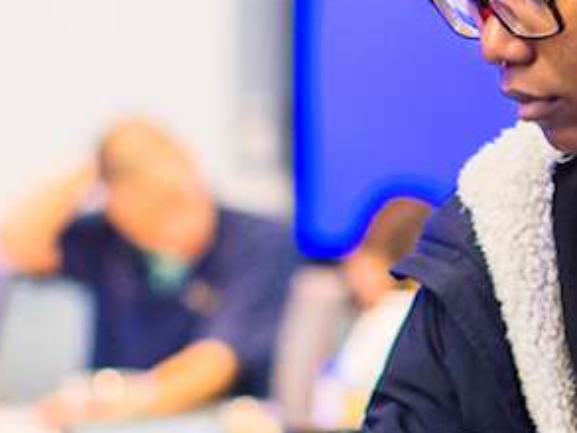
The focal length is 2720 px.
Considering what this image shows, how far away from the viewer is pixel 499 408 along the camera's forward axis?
6.33ft

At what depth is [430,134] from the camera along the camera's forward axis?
7.19m

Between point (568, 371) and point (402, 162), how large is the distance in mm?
5271

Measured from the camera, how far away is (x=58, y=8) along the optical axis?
6.84 meters

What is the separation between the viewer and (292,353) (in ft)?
18.8

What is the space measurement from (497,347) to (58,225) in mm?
4767

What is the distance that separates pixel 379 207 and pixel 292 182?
1716 millimetres

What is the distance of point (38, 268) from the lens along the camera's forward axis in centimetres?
665

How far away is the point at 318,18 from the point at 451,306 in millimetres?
5159

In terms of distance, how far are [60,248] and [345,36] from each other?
1.01 meters

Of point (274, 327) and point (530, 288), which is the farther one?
point (274, 327)

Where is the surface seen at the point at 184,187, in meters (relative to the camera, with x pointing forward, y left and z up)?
(6.18, 0.24, 0.06)

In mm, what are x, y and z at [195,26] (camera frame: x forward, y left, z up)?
(7015, 238, 489)

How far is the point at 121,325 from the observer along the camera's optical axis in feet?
21.2

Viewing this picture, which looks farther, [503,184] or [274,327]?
[274,327]

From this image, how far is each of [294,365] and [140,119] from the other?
90 cm

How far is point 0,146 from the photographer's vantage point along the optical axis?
6.77 metres

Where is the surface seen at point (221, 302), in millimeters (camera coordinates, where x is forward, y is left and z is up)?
(6150, 152, -194)

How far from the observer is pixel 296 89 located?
23.3 ft

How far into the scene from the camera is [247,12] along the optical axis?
7.09 m
